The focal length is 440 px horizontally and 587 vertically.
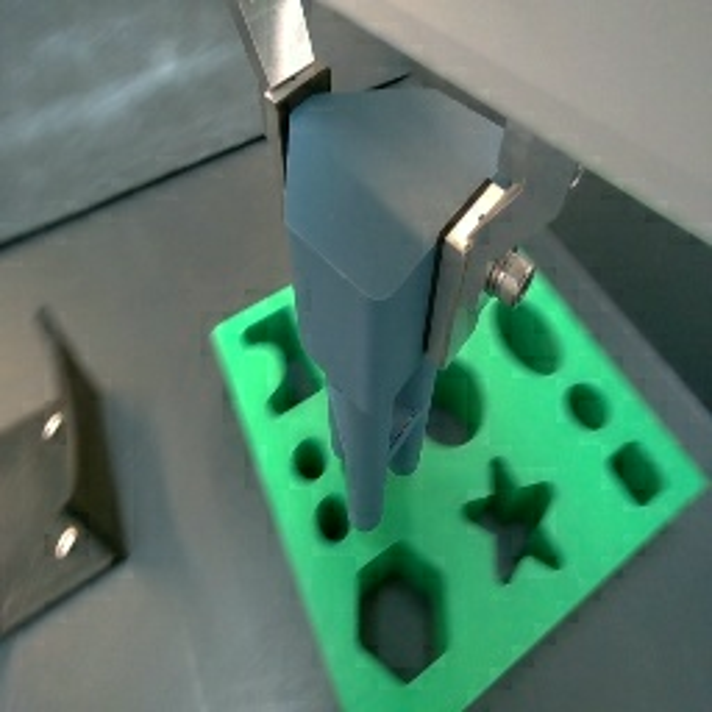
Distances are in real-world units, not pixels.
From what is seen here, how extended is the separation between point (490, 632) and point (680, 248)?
253 millimetres

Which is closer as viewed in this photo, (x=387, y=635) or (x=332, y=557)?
(x=332, y=557)

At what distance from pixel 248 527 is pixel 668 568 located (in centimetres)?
27.7

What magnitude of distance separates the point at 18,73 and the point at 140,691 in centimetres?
43.3

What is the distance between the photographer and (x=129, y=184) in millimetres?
449

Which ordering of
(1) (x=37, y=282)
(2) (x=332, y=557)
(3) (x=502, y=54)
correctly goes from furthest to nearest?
1. (1) (x=37, y=282)
2. (2) (x=332, y=557)
3. (3) (x=502, y=54)

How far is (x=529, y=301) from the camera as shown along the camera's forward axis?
31.5cm

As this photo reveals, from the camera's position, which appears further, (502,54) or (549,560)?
(549,560)

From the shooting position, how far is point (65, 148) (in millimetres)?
429

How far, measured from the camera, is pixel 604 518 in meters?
0.244

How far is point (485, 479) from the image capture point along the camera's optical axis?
0.840 feet

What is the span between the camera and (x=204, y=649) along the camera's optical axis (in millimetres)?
264

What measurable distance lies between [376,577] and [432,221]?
0.648ft

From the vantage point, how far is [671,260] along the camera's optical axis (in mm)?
320

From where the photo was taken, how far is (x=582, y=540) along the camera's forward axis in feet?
0.783

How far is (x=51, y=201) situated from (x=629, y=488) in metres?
0.533

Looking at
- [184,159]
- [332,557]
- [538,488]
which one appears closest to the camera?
[332,557]

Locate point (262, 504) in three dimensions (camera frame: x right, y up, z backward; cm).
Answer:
(-6.0, -7.8, -30.4)

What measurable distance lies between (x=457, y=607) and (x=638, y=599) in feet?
0.445

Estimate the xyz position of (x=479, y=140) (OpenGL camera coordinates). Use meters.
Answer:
(0.038, 0.046, -0.124)

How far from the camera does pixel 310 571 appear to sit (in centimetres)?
23.4

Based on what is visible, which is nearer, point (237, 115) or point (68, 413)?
point (68, 413)

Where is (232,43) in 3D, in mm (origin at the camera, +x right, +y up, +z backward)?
(-125, 253, -464)
